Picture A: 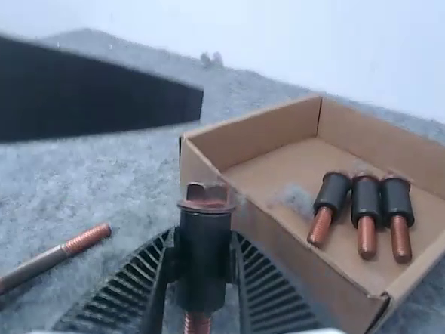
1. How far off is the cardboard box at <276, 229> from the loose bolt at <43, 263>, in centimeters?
Approximately 12.0 cm
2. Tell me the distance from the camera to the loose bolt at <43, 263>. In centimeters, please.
Approximately 17.4 cm
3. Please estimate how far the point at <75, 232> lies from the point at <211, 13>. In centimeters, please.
Approximately 37.2 cm
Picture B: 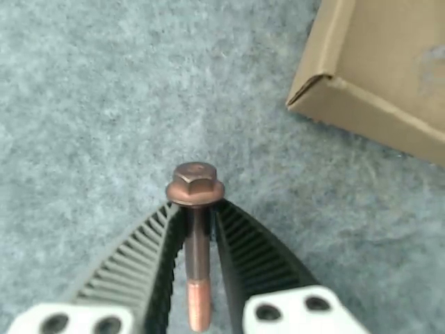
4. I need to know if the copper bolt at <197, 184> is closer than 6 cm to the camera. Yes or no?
No
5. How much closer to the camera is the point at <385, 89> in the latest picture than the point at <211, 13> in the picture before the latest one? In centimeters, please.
32.8 cm
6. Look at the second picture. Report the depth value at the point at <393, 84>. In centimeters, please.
Approximately 14.3 cm
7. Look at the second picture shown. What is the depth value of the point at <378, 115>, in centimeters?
Approximately 10.9 cm
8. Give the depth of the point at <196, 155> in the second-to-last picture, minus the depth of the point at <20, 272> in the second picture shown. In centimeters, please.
6.1 cm
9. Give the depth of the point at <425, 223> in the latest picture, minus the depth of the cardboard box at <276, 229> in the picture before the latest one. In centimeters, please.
-2.5 cm
